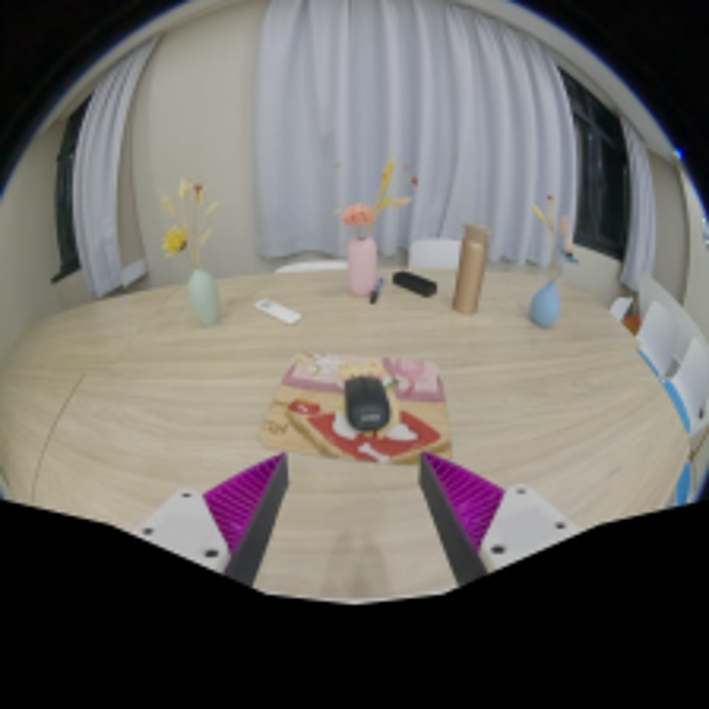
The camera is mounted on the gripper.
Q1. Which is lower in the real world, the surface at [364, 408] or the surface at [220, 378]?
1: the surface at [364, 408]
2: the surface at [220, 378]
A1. 2

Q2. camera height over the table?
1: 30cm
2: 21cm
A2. 1

